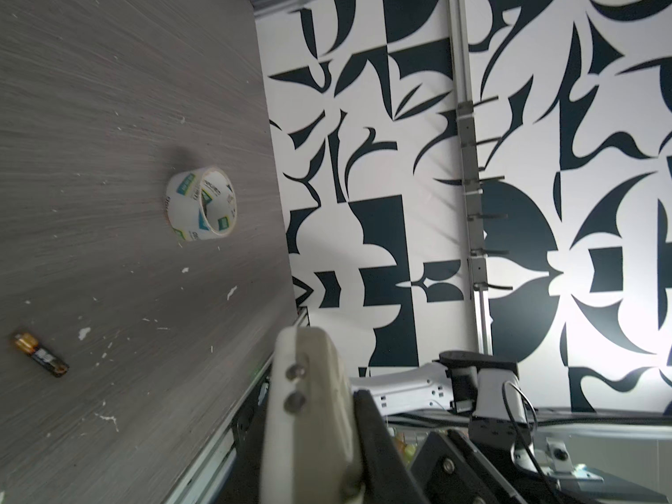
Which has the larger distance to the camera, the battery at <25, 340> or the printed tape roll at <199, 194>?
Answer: the printed tape roll
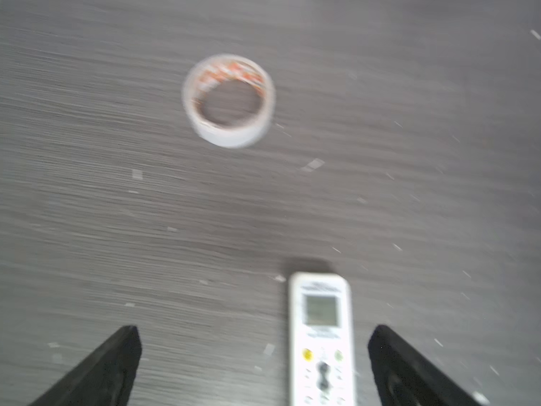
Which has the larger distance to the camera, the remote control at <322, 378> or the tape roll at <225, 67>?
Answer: the tape roll
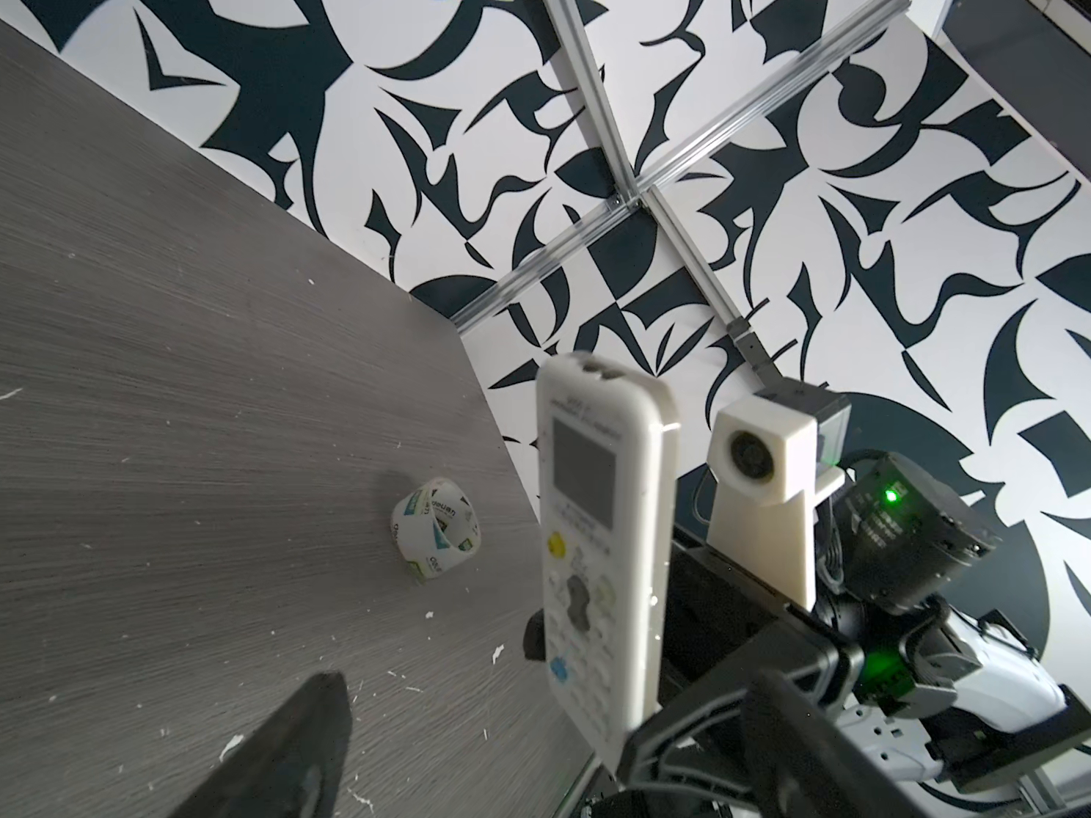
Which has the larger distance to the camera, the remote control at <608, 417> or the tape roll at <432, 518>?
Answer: the tape roll
